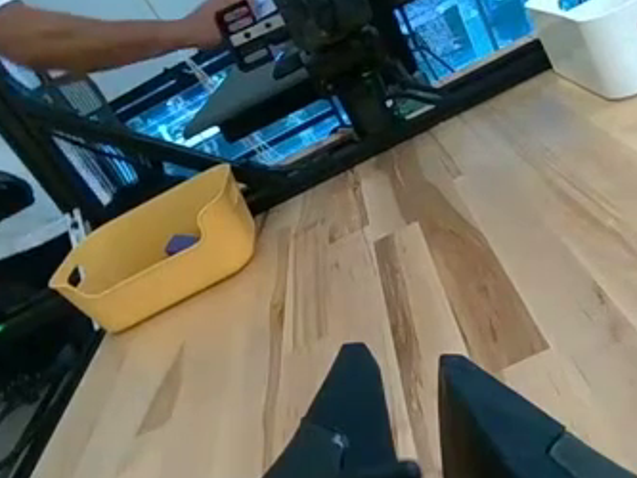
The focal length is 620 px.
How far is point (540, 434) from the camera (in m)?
0.082
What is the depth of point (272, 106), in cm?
112.1
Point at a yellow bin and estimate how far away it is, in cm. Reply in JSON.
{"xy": [136, 282], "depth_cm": 61.7}
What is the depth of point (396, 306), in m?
0.452
